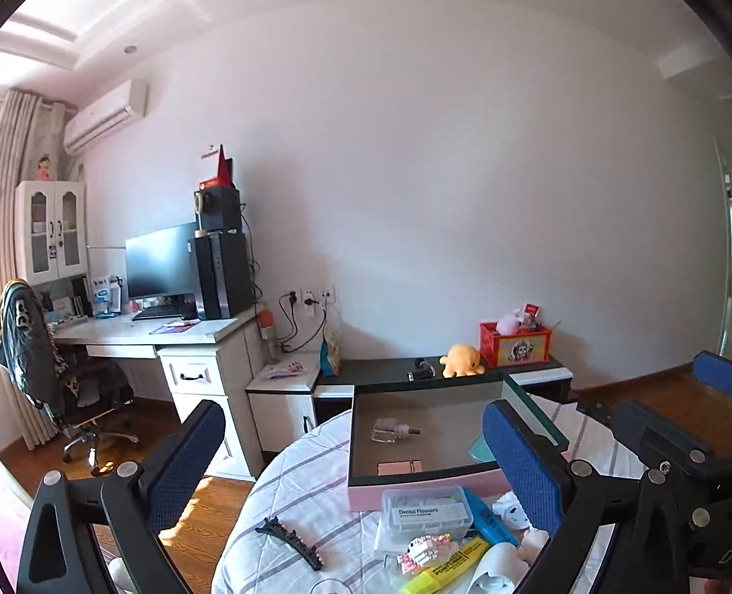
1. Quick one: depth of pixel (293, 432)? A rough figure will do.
It's roughly 4 feet from the lens.
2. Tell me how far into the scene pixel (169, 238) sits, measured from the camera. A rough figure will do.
I'd say 5 feet.
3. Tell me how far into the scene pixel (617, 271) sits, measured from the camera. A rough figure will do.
Around 5 feet.
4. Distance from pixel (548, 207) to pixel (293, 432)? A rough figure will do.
approx 6 feet
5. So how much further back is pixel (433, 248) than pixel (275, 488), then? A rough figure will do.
Roughly 4 feet.
